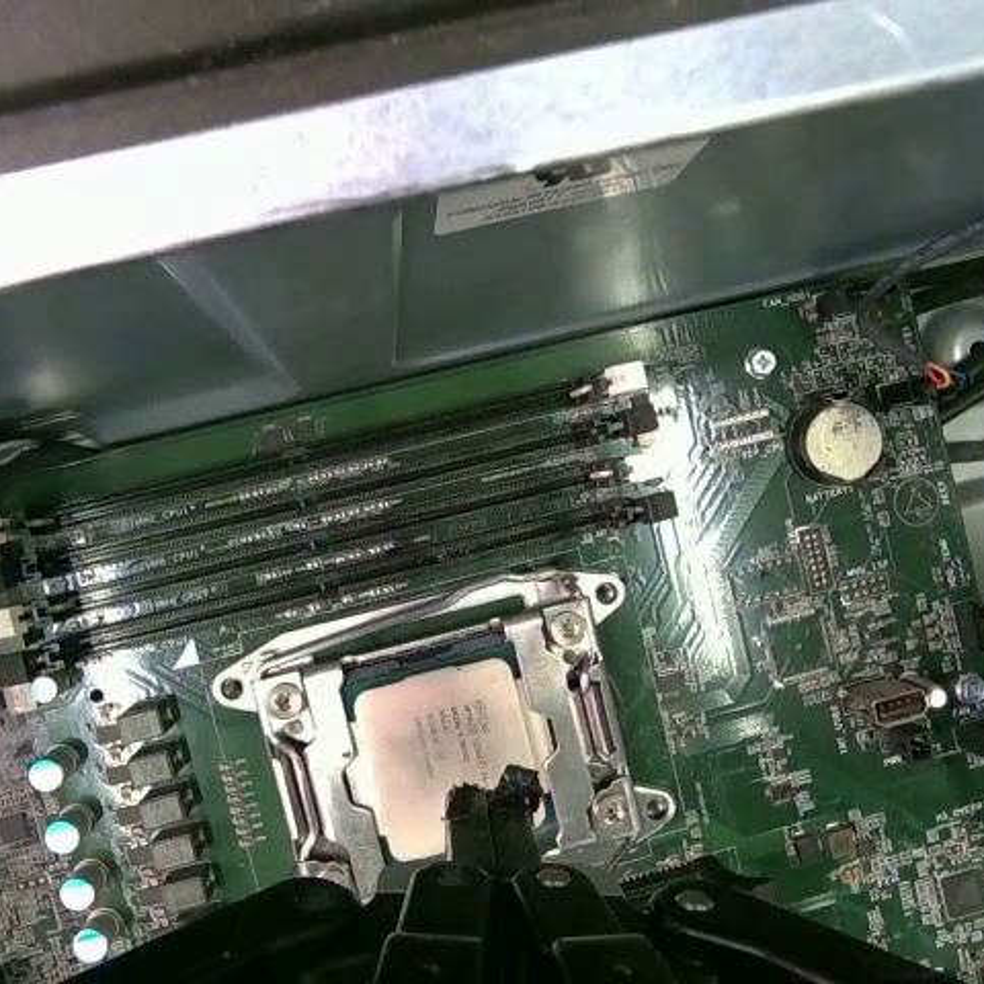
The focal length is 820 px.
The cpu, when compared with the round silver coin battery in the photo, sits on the left.
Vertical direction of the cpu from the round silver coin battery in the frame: down
